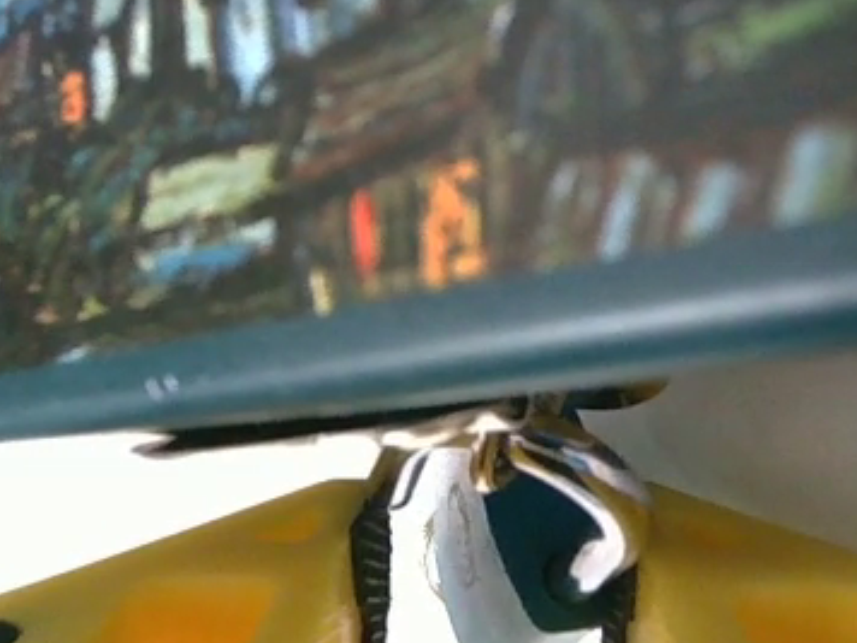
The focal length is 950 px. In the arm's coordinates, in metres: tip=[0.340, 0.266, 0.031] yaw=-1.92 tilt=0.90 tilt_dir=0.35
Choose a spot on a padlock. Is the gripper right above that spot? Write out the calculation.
Padlock: at (523, 562)
Going straight down, the gripper lands at: (495, 526)
Offset right in the picture ≈ 0.010 m
Offset up in the picture ≈ -0.001 m
Picture right, in the arm's axes = (cos(yaw), sin(yaw)) = (cos(-1.92), sin(-1.92)) = (-0.342, -0.940)
Picture up, in the arm's axes = (-sin(yaw), cos(yaw)) = (0.940, -0.342)
Move = offset right * picture right + offset up * picture up = 0.010 * (-0.342, -0.940) + (-0.001) * (0.940, -0.342) = (-0.004, -0.009) m
Target = tip + move = (0.340, 0.266) + (-0.004, -0.009) = (0.336, 0.257) m
Length of the move = sqrt((-0.004)^2 + (-0.009)^2) = 0.010 m
Lined up (within 0.02 m)? 0.010 < 0.02, so yes
